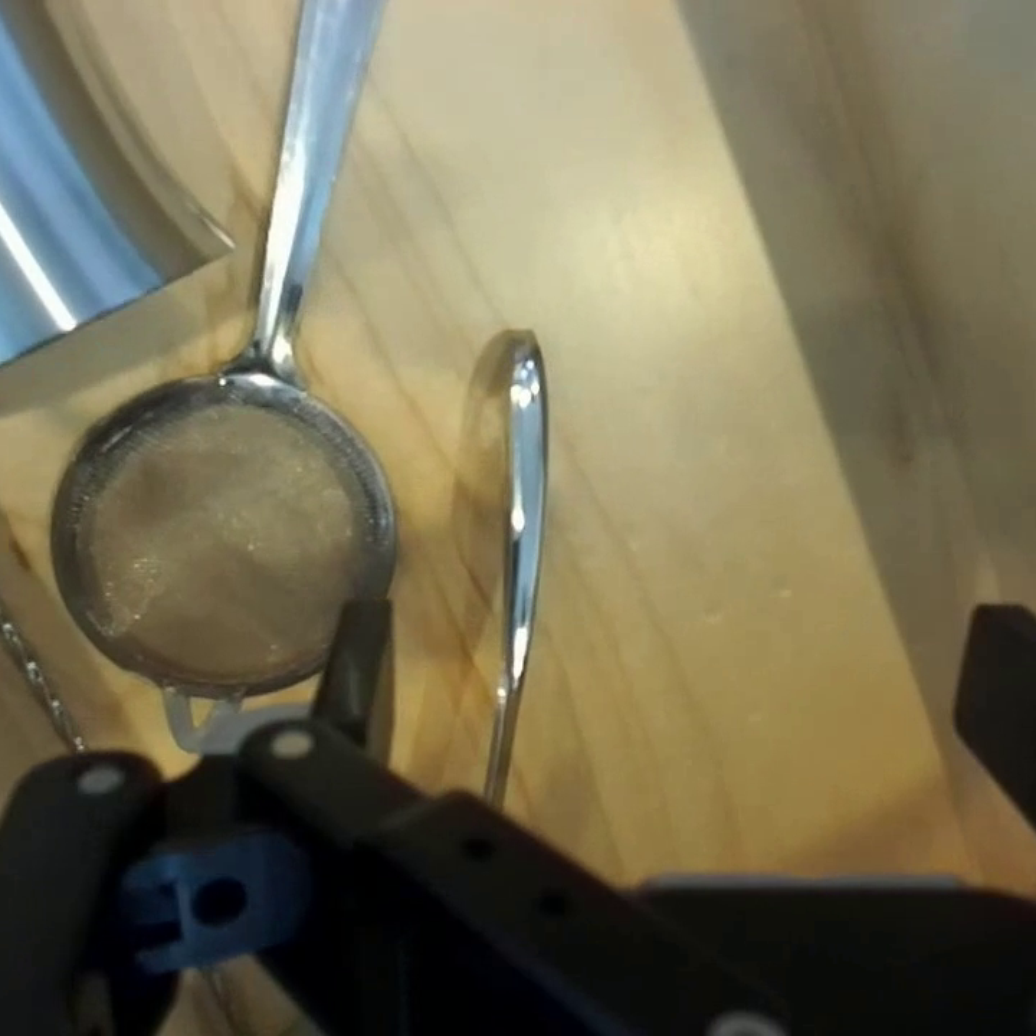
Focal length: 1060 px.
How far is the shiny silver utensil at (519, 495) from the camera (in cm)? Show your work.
Real span ~ 11.0 cm
Endpoints: (511, 759), (525, 332)
Span in the image = sqrt((525 - 511)**2 + (759 - 332)**2) = 427 px
Distance from the camera = focal length * real span / span in the image = 1060 * 11.0 / 427 = 27.3 cm
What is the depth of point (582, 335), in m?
0.255
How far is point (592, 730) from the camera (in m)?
0.280
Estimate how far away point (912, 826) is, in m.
0.311
